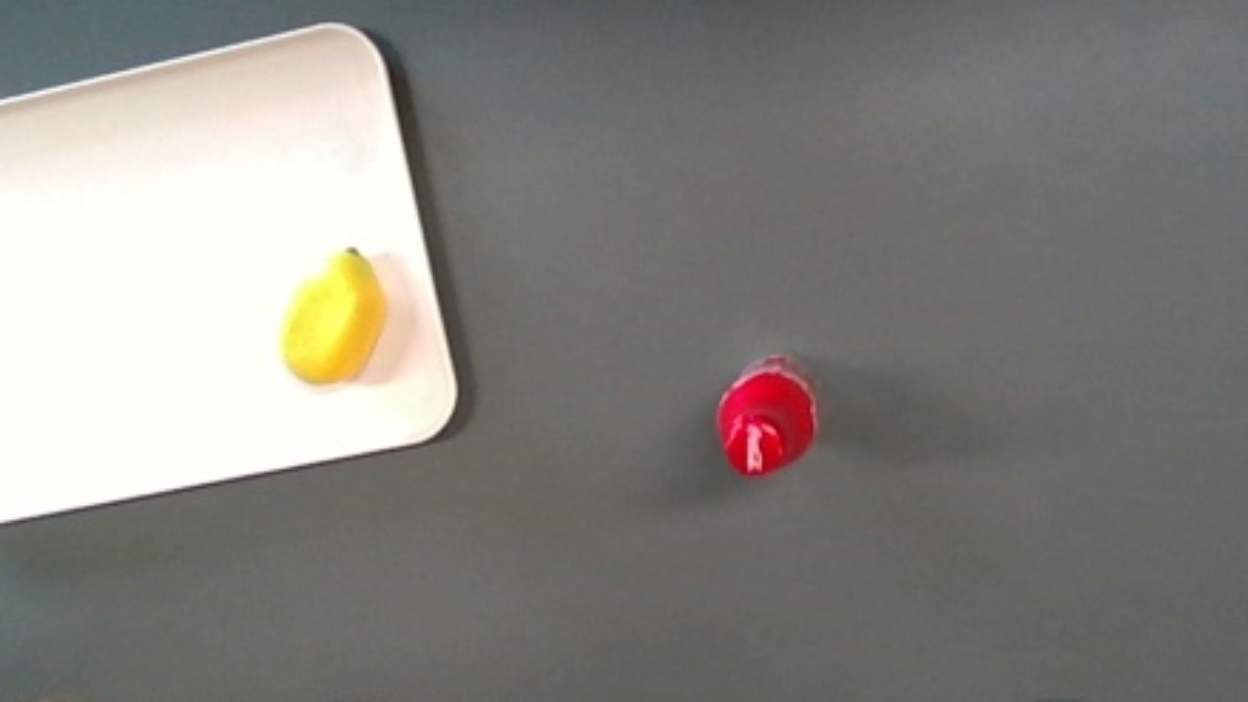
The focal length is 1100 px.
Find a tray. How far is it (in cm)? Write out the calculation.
Position in the image: (86, 254)
Edges: (101, 77), (191, 485)
Span in pixels = √((191 − 101)² + (485 − 77)²) = 418 px
Physical span ≈ 27.0 cm
Depth = focal length × physical span / span in pixels = 1100 × 27.0 / 418 = 71.1 cm
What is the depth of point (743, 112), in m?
0.678
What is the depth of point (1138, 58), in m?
0.662
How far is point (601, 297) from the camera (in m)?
0.692
